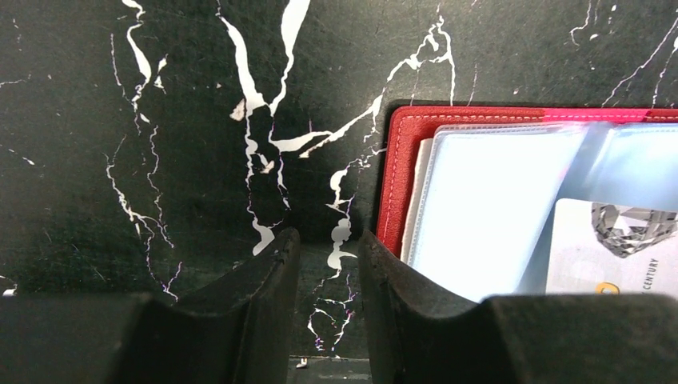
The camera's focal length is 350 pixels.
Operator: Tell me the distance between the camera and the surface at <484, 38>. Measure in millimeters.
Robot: 115
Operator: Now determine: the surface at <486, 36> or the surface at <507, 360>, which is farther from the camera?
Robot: surface at <486, 36>
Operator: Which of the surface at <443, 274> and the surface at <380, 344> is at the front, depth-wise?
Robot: surface at <380, 344>
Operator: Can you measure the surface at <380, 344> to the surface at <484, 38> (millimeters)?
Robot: 102
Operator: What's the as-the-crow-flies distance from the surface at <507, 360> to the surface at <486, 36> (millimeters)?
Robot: 114
